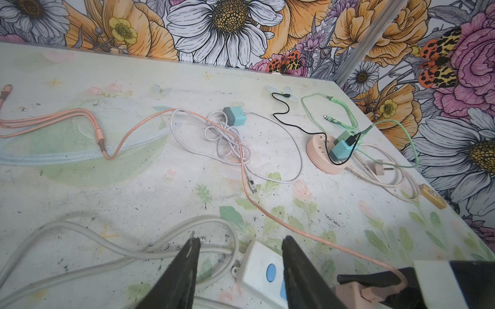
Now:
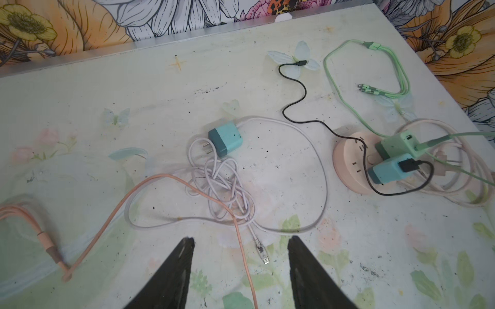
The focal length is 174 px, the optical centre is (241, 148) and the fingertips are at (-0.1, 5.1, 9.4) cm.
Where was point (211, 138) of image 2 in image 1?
[225, 111]
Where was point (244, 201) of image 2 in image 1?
[242, 153]
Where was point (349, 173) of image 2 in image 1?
[317, 153]
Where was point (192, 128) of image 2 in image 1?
[211, 108]
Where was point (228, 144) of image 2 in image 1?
[236, 116]
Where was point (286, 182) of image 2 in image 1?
[272, 152]
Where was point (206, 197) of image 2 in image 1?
[216, 144]
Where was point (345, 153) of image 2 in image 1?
[314, 141]
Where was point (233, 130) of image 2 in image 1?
[240, 110]
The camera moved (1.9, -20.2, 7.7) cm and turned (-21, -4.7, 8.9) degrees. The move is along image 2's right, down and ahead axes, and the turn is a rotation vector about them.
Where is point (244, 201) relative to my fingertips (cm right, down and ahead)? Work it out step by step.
Same point in image 1: (242, 153)
Lens distortion: small
Without the rotation = (242, 153) rotated by (21, 4.7, -8.9) degrees = (253, 86)
Shift in y = 86 - 201 = -115 px
Pixels from centre = 86 - 148 = -62 px
Depth = (focal length * move down - pixels from centre * move ahead) / shift = (174 * (-20.2) - (-62) * 7.7) / (-115) = (-3514.8 - (-477.4)) / (-115) = -3037.4 / (-115) = 26.4 cm
Right of the camera ≈ 0.5 cm
Down from the camera ≈ 7.5 cm
From the fingertips = (right, down, depth) - fingertips = (0.5, 7.5, 26.4) - (-0.1, 5.1, 9.4) = (0.6, 2.4, 17.0) cm
Between the fingers? no
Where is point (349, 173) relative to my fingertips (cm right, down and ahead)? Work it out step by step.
Same point in image 1: (317, 153)
Lens distortion: small
Without the rotation = (317, 153) rotated by (21, 4.7, -8.9) degrees = (336, 71)
Shift in y = 71 - 173 = -102 px
Pixels from centre = 71 - 148 = -77 px
Depth = (focal length * move down - pixels from centre * move ahead) / shift = (174 * (-20.2) - (-77) * 7.7) / (-102) = (-3514.8 - (-592.9)) / (-102) = -2921.9 / (-102) = 28.6 cm
Right of the camera ≈ 17.9 cm
Down from the camera ≈ 3.9 cm
From the fingertips = (right, down, depth) - fingertips = (17.9, 3.9, 28.6) - (-0.1, 5.1, 9.4) = (18.0, -1.2, 19.2) cm
Between the fingers? no
